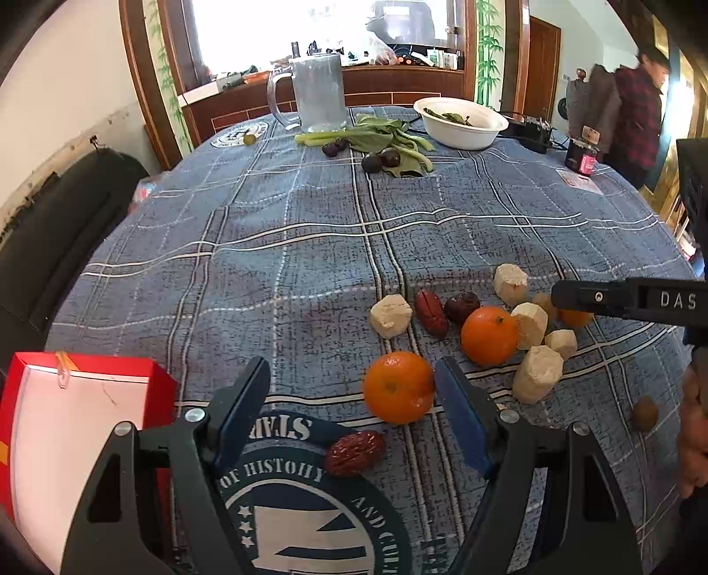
(1) Need depth of the spot at pixel [200, 110] from the camera.
Solution: Its depth is about 84.8cm.
(2) distance from camera to the red date @ [354, 451]?
Solution: The camera is 10.8cm from the red date @ [354, 451].
(3) Find the distance between the blue plaid tablecloth @ [288, 248] and the camera.
Solution: That's 21.6cm.
